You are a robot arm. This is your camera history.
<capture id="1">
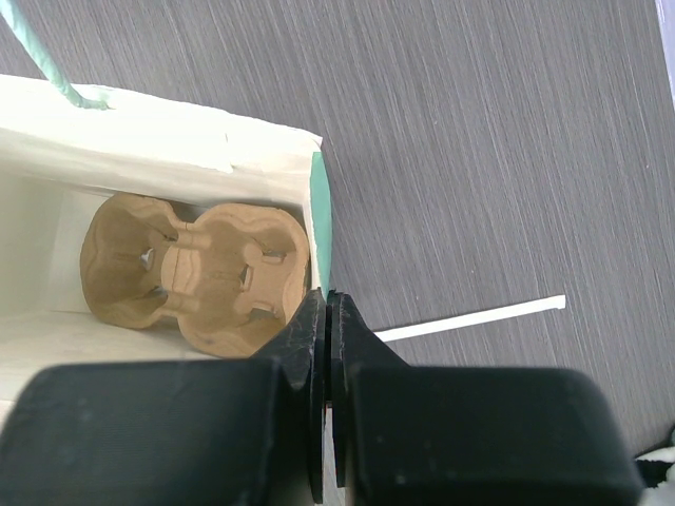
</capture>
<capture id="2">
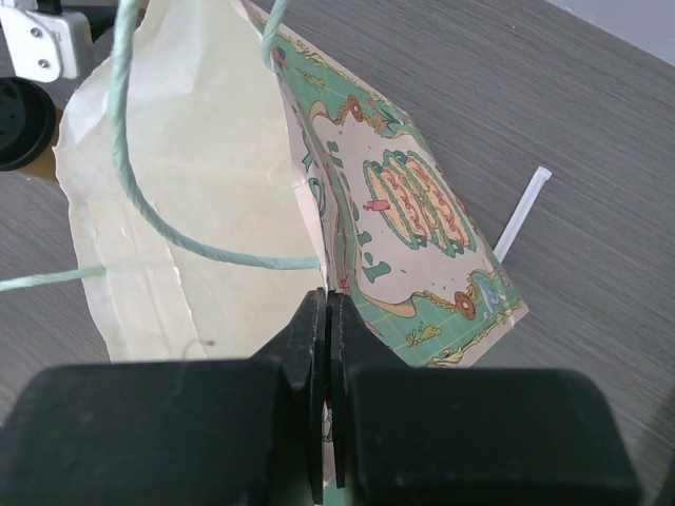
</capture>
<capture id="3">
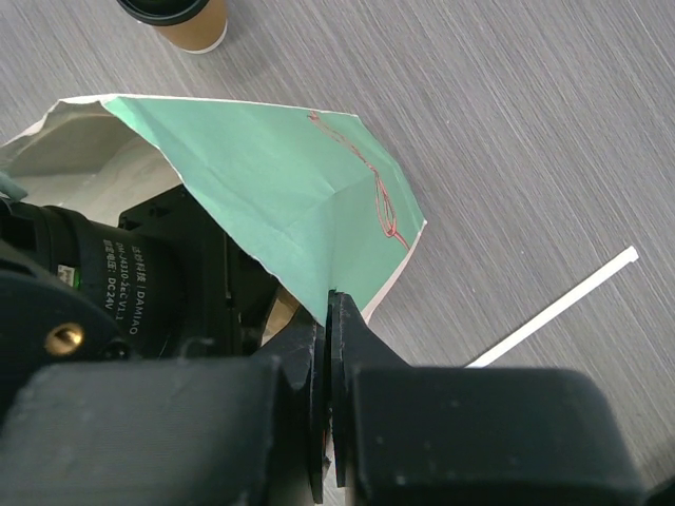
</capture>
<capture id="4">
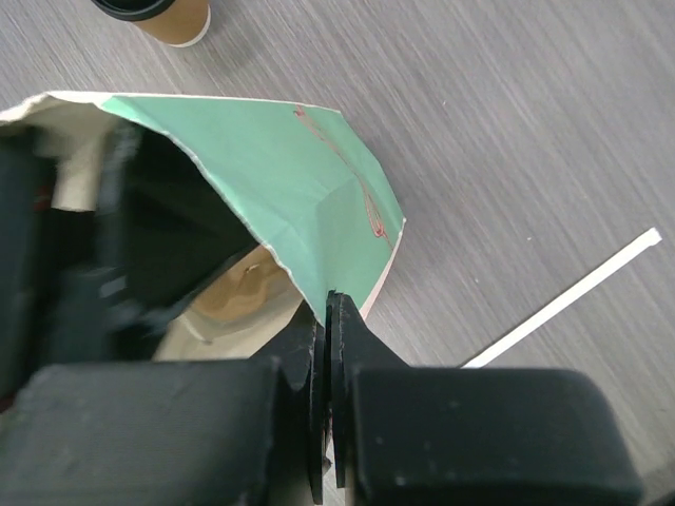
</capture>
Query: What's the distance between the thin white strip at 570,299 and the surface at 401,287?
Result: around 164 mm
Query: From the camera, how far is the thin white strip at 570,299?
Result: around 399 mm
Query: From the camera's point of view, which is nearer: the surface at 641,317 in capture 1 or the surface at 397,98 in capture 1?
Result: the surface at 397,98 in capture 1
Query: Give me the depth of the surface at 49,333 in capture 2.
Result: around 434 mm
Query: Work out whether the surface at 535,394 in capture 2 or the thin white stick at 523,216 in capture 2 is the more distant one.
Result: the thin white stick at 523,216 in capture 2
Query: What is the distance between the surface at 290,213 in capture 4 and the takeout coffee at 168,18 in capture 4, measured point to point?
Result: around 307 mm
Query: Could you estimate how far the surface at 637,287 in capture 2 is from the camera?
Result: around 386 mm
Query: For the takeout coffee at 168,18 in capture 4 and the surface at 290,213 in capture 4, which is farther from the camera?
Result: the takeout coffee at 168,18 in capture 4
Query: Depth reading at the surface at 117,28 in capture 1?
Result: around 358 mm
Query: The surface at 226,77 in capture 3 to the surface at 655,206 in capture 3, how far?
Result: around 463 mm
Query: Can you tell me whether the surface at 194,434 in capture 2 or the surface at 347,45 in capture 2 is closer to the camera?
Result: the surface at 194,434 in capture 2
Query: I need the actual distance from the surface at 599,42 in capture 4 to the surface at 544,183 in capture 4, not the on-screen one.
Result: around 139 mm
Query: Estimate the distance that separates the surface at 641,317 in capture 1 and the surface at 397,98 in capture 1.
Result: around 365 mm
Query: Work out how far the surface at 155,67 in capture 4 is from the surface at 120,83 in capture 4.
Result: around 40 mm
